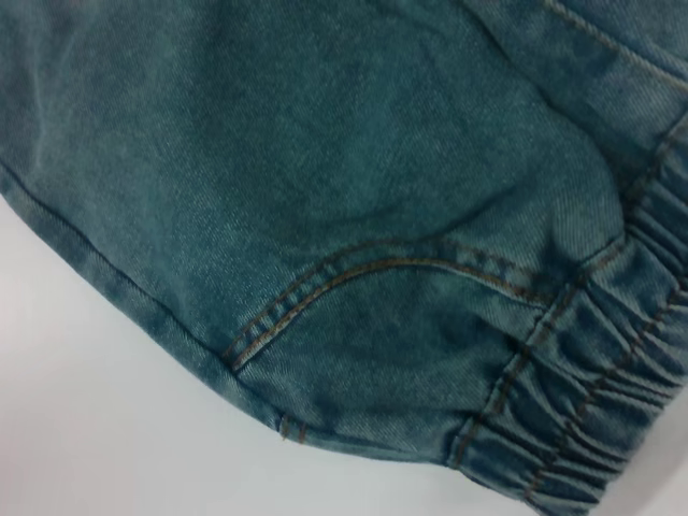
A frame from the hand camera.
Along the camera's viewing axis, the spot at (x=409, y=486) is 0.229 meters out.
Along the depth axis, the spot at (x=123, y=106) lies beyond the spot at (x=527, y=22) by 0.035 meters.
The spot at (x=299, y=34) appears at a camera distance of 0.236 meters.
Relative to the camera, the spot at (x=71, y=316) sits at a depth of 0.263 meters.
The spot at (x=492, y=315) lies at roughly 0.217 meters from the camera.
